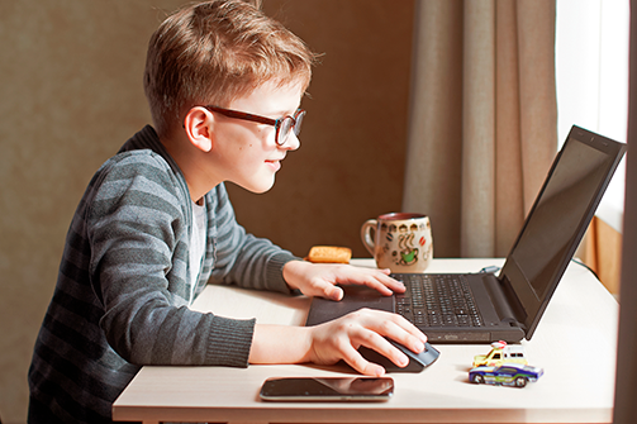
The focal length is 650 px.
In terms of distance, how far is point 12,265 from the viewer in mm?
2256

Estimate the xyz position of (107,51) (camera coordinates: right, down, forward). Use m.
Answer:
(-0.67, -0.51, 2.08)

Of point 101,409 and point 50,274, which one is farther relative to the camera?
point 50,274

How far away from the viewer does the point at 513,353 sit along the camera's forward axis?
2.56 feet

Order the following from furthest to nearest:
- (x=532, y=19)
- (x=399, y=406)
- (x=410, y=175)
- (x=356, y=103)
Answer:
(x=356, y=103)
(x=410, y=175)
(x=532, y=19)
(x=399, y=406)

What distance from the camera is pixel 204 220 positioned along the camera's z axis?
3.70 feet

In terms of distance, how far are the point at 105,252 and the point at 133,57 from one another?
1.39 m

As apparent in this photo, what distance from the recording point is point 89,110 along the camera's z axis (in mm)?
2122

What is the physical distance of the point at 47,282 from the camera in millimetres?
2255

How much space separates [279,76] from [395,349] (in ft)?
1.47

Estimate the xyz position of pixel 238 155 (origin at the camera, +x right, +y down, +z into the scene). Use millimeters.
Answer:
(-120, -86, 985)

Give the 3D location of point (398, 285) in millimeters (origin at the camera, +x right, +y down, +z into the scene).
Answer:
(128, 118, 1042)

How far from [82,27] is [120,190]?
4.60ft

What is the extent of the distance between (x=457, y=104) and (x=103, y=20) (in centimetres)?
119

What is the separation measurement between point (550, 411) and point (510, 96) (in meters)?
0.87

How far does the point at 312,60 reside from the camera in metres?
1.07

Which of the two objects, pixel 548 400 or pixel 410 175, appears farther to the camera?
pixel 410 175

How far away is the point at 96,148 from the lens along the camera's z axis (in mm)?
2152

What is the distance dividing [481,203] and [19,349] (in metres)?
1.73

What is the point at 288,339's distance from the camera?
2.67 feet

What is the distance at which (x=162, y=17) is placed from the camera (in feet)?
6.72

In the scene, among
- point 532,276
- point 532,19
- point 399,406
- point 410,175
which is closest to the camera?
point 399,406

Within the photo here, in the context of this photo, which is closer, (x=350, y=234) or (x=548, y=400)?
(x=548, y=400)
